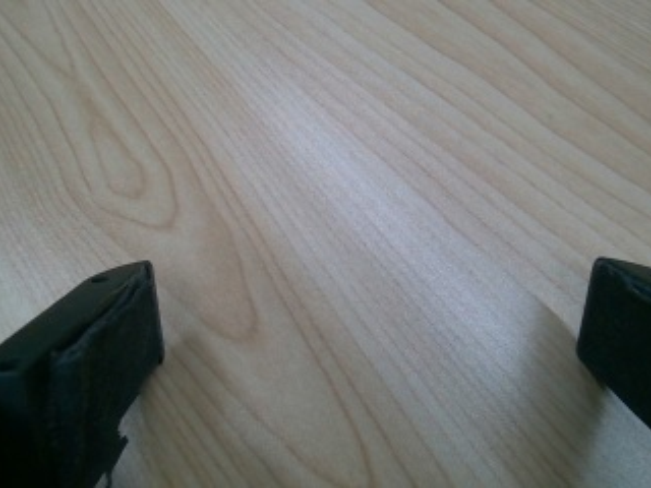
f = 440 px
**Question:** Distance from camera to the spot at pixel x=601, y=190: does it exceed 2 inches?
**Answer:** yep

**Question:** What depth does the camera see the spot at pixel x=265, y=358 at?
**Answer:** about 3.8 inches

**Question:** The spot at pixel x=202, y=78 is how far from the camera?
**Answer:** about 5.3 inches

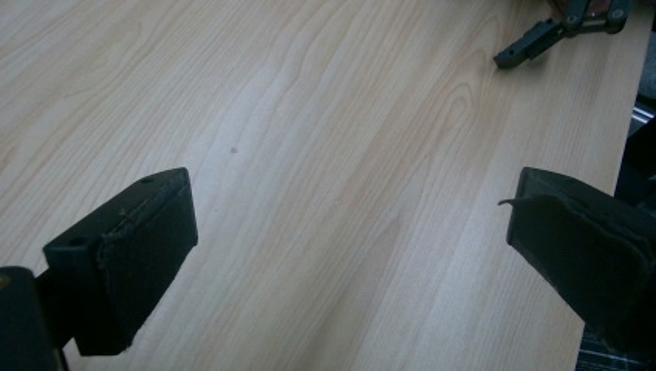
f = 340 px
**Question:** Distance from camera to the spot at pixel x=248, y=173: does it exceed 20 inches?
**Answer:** nope

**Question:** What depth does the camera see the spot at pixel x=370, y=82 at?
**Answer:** about 9.6 inches

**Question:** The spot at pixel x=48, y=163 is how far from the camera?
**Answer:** about 8.2 inches

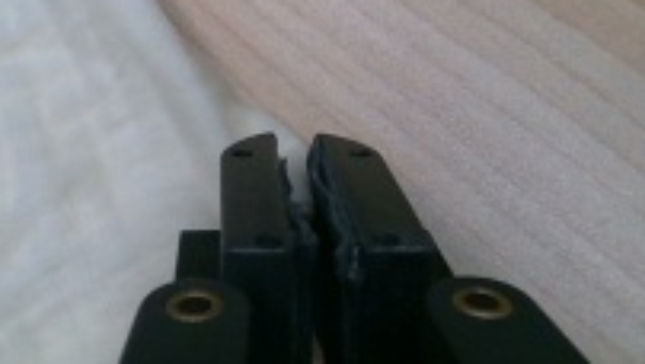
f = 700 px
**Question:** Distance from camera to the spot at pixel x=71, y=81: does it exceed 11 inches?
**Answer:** nope

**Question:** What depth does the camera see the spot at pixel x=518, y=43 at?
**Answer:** about 5.0 inches

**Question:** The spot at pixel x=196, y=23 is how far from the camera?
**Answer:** about 5.0 inches

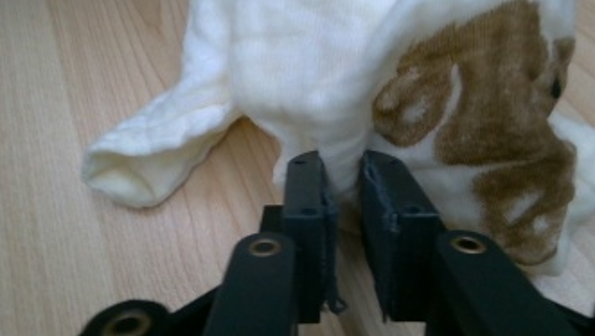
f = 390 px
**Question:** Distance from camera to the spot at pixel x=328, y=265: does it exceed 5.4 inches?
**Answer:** nope

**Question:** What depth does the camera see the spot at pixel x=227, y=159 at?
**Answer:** about 4.9 inches

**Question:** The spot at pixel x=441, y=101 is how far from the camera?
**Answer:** about 3.0 inches

